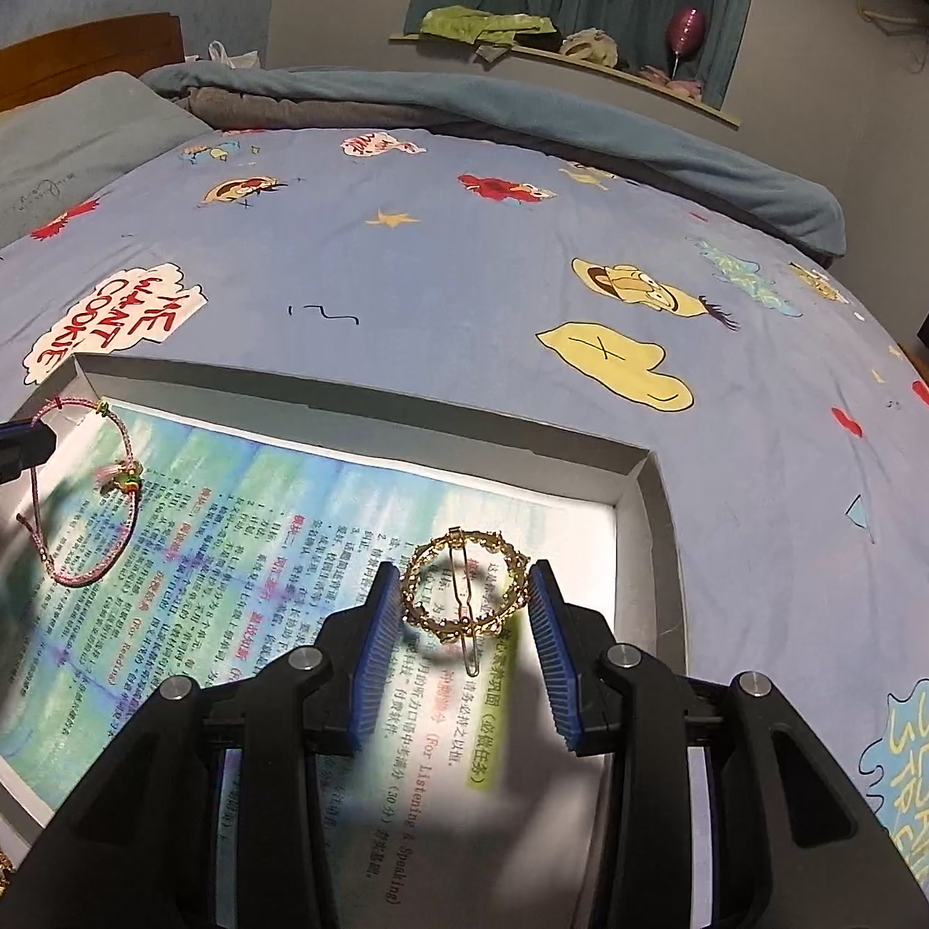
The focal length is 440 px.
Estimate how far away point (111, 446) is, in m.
0.168
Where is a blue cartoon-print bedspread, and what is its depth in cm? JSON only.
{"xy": [734, 340], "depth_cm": 30.5}
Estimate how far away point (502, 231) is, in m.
0.376
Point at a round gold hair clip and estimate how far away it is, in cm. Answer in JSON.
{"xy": [464, 624], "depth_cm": 12.8}
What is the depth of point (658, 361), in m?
0.259
